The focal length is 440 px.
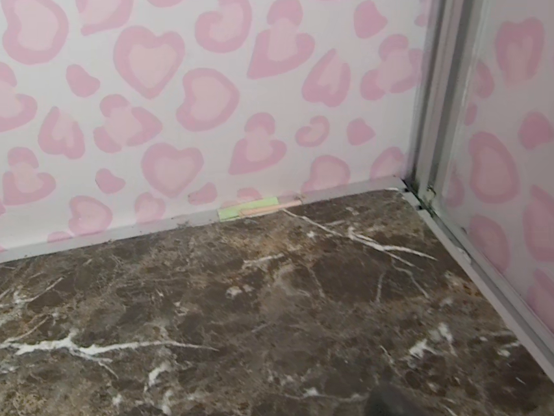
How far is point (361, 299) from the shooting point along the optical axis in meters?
0.455

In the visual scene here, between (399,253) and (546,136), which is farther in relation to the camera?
(399,253)

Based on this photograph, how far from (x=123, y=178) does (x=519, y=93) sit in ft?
1.308

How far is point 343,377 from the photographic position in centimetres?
40.0

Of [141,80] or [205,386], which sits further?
[141,80]

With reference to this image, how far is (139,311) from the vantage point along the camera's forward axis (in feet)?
1.421

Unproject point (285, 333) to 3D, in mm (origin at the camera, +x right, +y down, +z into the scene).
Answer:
(2, 104, 426)

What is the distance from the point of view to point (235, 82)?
471mm

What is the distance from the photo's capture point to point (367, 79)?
20.43 inches

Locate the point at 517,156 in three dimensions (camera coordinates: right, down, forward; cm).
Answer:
(21.3, -5.0, 49.2)

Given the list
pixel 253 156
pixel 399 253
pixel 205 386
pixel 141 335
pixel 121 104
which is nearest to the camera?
pixel 205 386

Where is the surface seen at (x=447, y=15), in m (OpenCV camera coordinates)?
(0.156, -0.176, 0.472)

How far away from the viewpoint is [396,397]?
0.102m

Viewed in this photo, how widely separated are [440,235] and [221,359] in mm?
256

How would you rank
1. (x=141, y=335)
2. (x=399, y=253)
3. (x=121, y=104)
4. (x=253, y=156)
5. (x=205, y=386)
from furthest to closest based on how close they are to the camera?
(x=253, y=156) > (x=399, y=253) > (x=121, y=104) > (x=141, y=335) > (x=205, y=386)

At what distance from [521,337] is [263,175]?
0.272m

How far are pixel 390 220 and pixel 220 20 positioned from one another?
271mm

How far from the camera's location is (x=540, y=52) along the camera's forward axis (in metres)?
0.436

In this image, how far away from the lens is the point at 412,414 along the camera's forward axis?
97 millimetres

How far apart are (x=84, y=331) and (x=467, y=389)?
0.324 meters

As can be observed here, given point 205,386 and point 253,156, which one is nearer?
point 205,386

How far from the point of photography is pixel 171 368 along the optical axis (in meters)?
0.393

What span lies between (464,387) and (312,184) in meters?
0.257
